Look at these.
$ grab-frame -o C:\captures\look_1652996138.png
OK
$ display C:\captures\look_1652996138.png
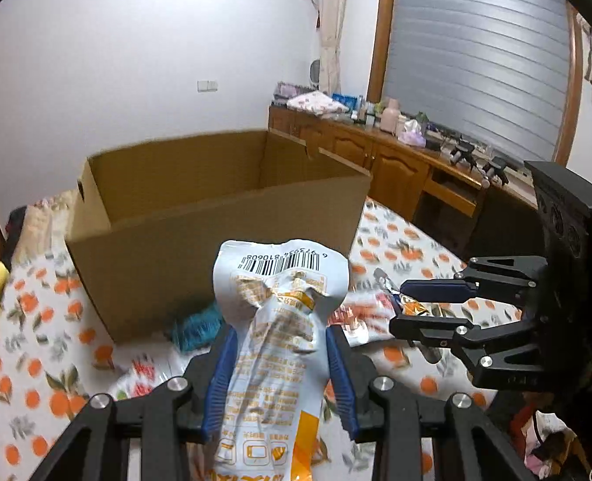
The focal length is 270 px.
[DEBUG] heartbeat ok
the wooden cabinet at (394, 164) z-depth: 1426 millimetres
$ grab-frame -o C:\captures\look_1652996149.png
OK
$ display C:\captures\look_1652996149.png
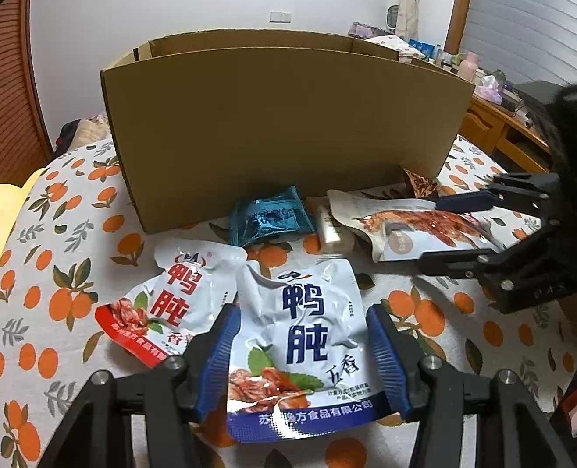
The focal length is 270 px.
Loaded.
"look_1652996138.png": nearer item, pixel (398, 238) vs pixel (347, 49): Pixel (398, 238)
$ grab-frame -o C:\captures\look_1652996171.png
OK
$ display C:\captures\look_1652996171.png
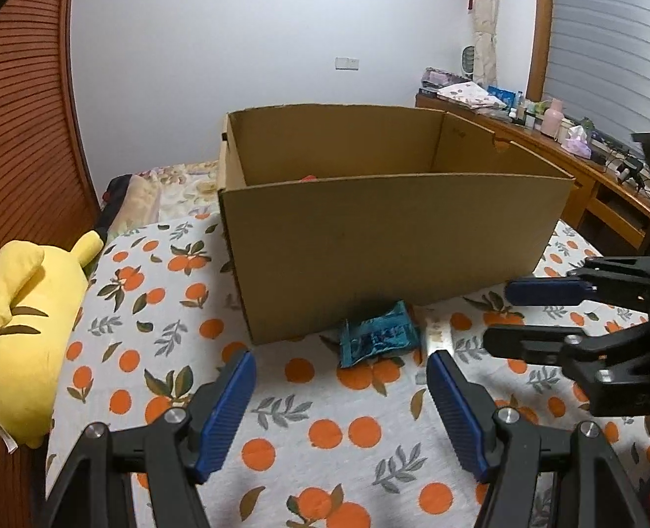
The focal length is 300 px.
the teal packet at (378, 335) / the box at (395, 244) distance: 64 millimetres
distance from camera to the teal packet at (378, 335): 202 millimetres
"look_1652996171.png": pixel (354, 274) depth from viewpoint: 194 millimetres
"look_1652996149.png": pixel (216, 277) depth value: 150 millimetres
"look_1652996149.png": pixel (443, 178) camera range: 278 millimetres
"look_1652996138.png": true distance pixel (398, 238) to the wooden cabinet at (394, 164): 1153 millimetres
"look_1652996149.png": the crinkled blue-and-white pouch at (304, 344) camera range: 98 millimetres
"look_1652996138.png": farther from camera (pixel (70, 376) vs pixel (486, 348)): Pixel (70, 376)
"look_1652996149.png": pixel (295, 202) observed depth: 191 millimetres
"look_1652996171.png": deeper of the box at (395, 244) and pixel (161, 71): Pixel (161, 71)
